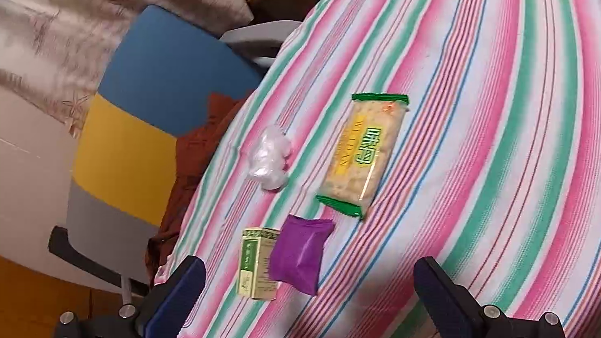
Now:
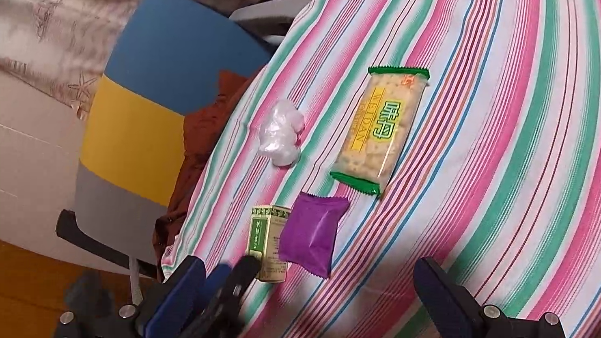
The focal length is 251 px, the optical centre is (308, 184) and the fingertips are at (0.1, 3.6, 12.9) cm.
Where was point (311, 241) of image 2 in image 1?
[298, 261]
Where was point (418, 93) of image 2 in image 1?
[398, 119]
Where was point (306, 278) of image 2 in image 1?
[296, 296]
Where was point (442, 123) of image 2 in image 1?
[421, 146]
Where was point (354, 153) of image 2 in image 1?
[337, 178]
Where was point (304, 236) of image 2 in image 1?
[292, 257]
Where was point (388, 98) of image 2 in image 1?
[369, 125]
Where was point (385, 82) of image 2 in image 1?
[367, 109]
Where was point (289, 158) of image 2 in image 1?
[277, 183]
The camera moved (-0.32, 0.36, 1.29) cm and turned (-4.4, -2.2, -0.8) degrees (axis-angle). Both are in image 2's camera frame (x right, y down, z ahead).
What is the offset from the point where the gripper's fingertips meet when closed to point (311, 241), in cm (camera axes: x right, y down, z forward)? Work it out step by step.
Match in image 1: (298, 261)
Lens distortion: small
With the camera's turn undone = (298, 261) rotated by (4.4, 2.2, 0.8) degrees = (307, 240)
Shift in x = 307 − 311 = -4 px, too small to triangulate
Depth by eye ≈ 19.4 cm
Right of the camera = (x − centre x) × depth / focal length = (311 − 308) × 19.4 / 251 = 0.2 cm
Down from the camera = (y − centre y) × depth / focal length = (241 − 184) × 19.4 / 251 = 4.4 cm
Offset = (right, down, depth) − fingertips = (0.2, 4.4, 19.4) − (0.1, 3.6, 12.9) = (0.1, 0.8, 6.5) cm
Between the fingers? no
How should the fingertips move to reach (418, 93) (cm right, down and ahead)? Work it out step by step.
Match in image 1: (398, 119)
Lens distortion: too large to triangulate
Depth by eye ≈ 17.2 cm
Right of the camera ≈ 8.5 cm
Down from the camera ≈ -7.0 cm
Offset = (right, down, depth) − fingertips = (8.5, -7.0, 17.2) − (0.1, 3.6, 12.9) = (8.4, -10.6, 4.3) cm
Between the fingers? no
